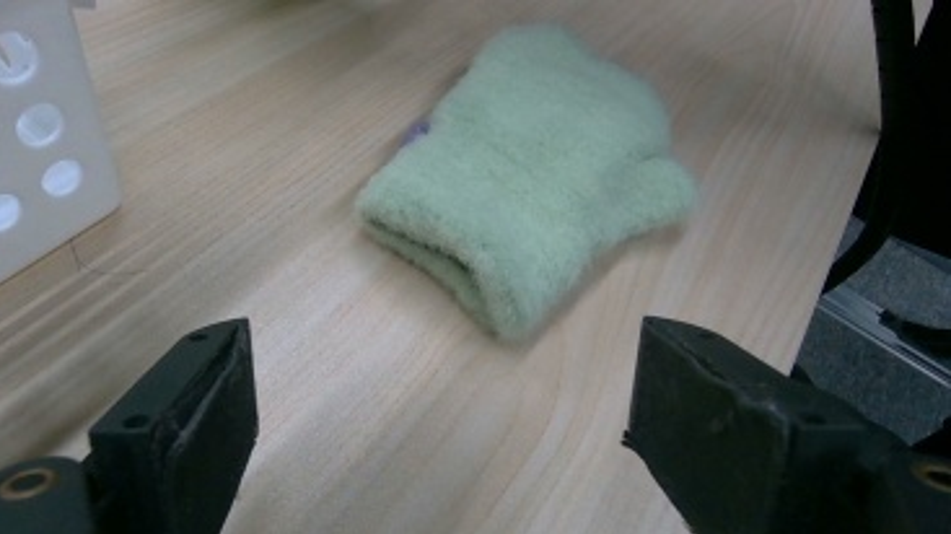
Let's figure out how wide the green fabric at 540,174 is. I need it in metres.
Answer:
0.070m.
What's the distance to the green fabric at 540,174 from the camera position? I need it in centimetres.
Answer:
16.3cm.
